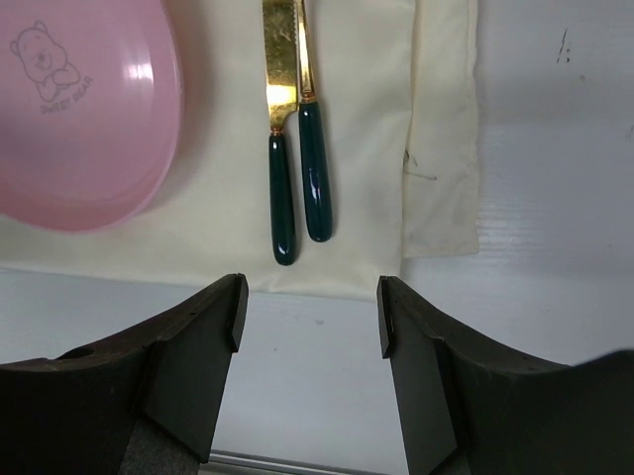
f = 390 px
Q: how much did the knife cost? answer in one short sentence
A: i can't tell its price from a photo.
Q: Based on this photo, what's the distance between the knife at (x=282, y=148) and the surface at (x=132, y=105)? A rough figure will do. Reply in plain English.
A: Somewhere around 4 inches.
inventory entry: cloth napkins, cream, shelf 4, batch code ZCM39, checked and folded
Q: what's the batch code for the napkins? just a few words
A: ZCM39
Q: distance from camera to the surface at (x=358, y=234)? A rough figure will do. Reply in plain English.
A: 9 inches from the camera.
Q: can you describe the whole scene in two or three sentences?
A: a round dish with a bear drawing sits at the upper left, next to a knife and another piece of cutlery with matching dark handles. they're resting on a cream cloth spread over a pale surface. two black gripper fingers reach in from the bottom of the view.
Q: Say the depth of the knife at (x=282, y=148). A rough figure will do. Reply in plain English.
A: Close to 9 inches.
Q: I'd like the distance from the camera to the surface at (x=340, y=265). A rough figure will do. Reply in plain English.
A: It's about 10 inches away.
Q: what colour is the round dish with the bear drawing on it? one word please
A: pink
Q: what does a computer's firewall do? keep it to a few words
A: blocks unwanted network traffic
